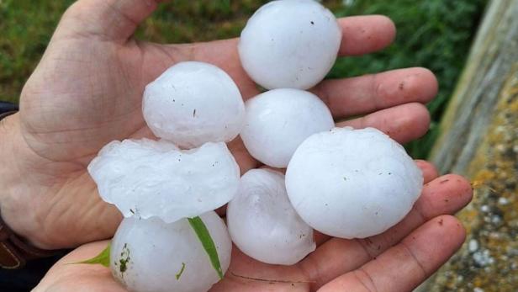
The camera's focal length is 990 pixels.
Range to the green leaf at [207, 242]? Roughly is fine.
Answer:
0.41m
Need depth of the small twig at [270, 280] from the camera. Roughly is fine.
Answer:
0.43m
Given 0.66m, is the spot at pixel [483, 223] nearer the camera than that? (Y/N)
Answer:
Y
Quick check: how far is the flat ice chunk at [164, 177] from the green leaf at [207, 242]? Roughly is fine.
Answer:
0.03m
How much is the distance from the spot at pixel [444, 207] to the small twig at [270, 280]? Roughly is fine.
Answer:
0.08m
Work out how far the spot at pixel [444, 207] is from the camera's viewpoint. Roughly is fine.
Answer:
0.43m
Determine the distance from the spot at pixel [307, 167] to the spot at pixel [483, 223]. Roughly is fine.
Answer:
0.09m
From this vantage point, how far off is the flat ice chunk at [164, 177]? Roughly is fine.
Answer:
0.41m
